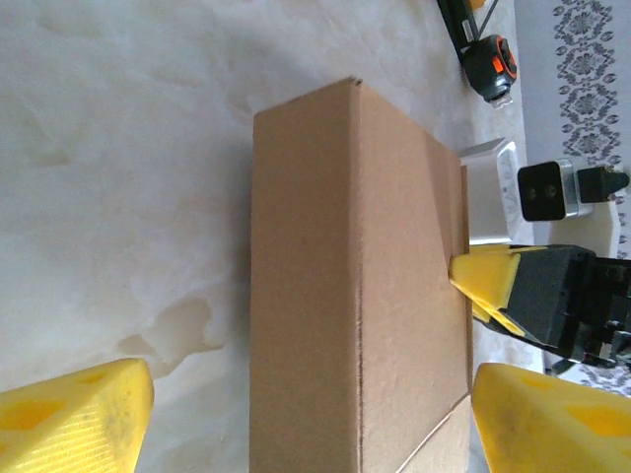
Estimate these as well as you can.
Compared with the jaws, is the box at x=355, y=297 on the left or the right? Answer in JSON. -> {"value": "right"}
Compared with the jaws, is the black-and-orange tape measure on the left or the right? Answer in JSON. -> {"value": "right"}
How far back from the lens is the black-and-orange tape measure? [centimeters] Answer in JSON. -> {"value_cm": 37.0}
Could you estimate how far the box is from the camera? [centimeters] Answer in JSON. -> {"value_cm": 13.3}
